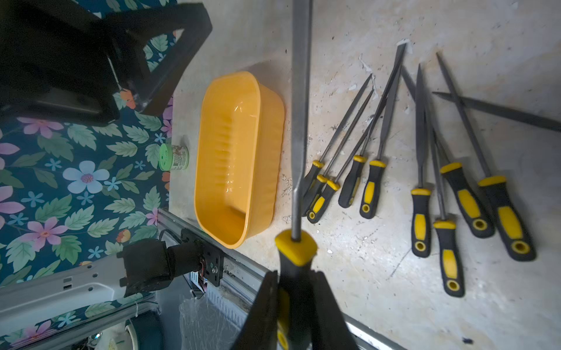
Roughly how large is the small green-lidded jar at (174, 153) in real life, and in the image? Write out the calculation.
Real size ≈ 5.9 cm
Opposite edges: (173, 169), (175, 145)
Size in the image = sqrt((175 - 173)^2 + (169 - 145)^2) = 24 px
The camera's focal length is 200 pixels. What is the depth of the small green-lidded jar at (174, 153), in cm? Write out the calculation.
Distance from the camera = focal length * real size / size in the image = 200 * 5.9 / 24 = 49.2 cm
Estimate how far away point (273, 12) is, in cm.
32.2
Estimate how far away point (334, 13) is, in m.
0.26
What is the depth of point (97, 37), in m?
0.12
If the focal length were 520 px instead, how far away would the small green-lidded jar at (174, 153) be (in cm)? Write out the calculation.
Distance from the camera = focal length * real size / size in the image = 520 * 5.9 / 24 = 127.8 cm
